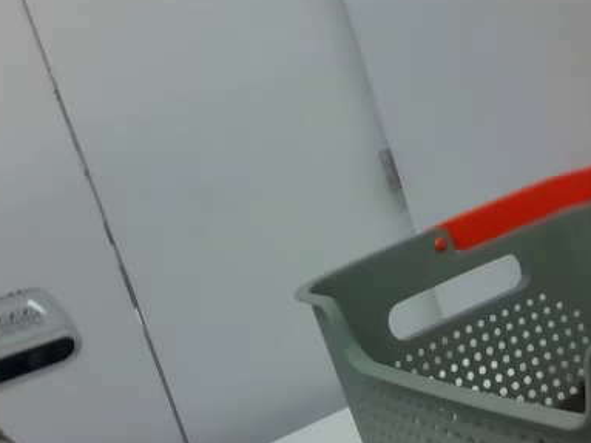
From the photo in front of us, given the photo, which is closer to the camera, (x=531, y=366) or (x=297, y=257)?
(x=531, y=366)

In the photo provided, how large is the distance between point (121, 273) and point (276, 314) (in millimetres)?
170

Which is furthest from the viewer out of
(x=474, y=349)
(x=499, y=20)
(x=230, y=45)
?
(x=230, y=45)

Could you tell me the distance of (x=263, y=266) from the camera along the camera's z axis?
0.982 metres

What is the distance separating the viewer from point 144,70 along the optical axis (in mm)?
942

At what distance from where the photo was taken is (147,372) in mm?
966

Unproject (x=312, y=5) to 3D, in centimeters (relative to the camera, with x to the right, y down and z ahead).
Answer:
(1.7, -22.1, 97.0)

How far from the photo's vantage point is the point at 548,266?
67.2 centimetres

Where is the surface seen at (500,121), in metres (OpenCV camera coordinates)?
(0.180, -0.088, 0.836)

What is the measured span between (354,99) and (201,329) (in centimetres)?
29.0

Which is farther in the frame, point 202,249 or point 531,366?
point 202,249

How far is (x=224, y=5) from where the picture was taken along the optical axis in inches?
37.56

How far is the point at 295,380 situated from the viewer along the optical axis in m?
0.998

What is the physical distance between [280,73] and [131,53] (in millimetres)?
152

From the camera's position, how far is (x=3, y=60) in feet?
2.995

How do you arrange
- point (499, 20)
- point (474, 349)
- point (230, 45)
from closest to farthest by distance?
point (474, 349) → point (499, 20) → point (230, 45)

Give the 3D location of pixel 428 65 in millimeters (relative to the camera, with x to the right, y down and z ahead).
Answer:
(125, -147, 894)

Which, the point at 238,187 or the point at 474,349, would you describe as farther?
the point at 238,187

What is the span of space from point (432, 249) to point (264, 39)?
39.8 cm

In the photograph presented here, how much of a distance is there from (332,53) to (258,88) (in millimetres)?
86

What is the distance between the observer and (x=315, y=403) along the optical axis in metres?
1.004

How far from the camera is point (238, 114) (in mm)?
964

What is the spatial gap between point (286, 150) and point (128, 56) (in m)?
0.186
